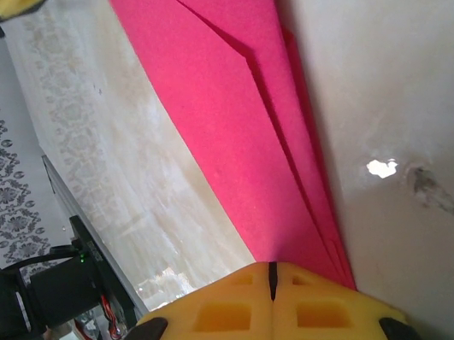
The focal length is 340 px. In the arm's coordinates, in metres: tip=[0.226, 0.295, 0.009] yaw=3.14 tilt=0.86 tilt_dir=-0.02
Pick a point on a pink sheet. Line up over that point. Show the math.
Pink sheet: pixel (194, 7)
Going straight down, the gripper lands at: (283, 275)
Error right in the image ≈ -0.025 m
Error up in the image ≈ 0.069 m
Image right, in the arm's axes = (cos(yaw), sin(yaw)) = (cos(3.14), sin(3.14)) = (-1.000, 0.002)
Image up, in the arm's axes = (-sin(yaw), cos(yaw)) = (-0.002, -1.000)
Move = error right × image right + error up × image up = -0.025 × (-1.000, 0.002) + 0.069 × (-0.002, -1.000) = (0.025, -0.069) m
Target = tip + move = (0.226, 0.295) + (0.025, -0.069) = (0.251, 0.226) m
Distance to move = √(0.025² + (-0.069)²) = 0.073 m
Lined up to begin with (within 0.02 m)? 0.073 ≥ 0.02, so no
